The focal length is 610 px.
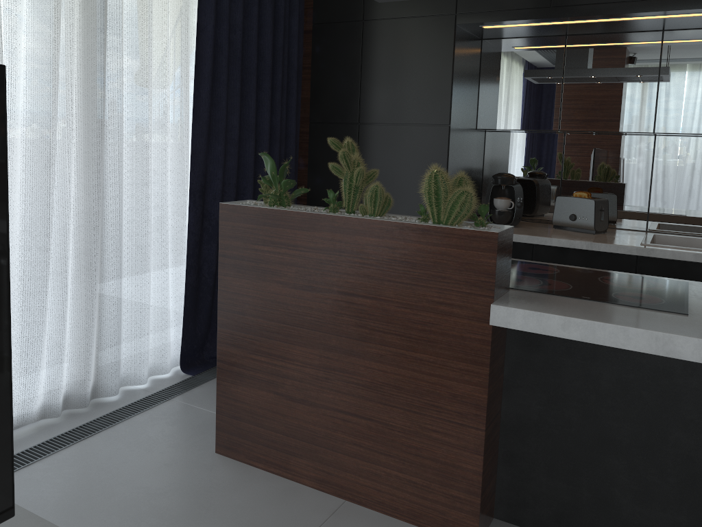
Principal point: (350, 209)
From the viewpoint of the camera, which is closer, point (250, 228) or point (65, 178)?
point (250, 228)

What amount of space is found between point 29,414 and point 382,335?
153 cm

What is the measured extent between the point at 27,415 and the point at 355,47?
2516 mm

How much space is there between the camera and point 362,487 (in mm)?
2011

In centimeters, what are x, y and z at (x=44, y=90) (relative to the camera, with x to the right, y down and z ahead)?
(-118, -46, 233)

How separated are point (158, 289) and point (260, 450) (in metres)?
1.10

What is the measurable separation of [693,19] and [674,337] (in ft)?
6.90

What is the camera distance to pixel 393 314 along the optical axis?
1.91 m

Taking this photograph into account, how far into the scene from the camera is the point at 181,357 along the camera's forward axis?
10.2ft

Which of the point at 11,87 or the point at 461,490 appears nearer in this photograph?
the point at 461,490

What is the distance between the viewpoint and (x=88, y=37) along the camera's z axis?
2.52 meters

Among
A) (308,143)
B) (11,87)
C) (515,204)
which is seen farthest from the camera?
(308,143)

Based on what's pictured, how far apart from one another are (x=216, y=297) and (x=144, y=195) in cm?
77

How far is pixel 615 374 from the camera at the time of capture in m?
1.77

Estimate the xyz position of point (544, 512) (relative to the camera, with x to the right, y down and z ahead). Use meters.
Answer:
(0.61, 0.95, 1.90)

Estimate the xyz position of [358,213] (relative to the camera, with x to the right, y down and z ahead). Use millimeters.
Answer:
(27, 15, 2043)

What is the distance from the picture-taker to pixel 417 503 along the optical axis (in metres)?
1.92

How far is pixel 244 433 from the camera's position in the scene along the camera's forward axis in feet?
7.36

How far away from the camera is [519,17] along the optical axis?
3129mm

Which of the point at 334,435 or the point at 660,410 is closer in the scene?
the point at 660,410

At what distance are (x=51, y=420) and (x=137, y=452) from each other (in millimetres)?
495

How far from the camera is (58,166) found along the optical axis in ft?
8.08

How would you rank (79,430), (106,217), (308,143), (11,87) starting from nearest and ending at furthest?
(11,87), (79,430), (106,217), (308,143)
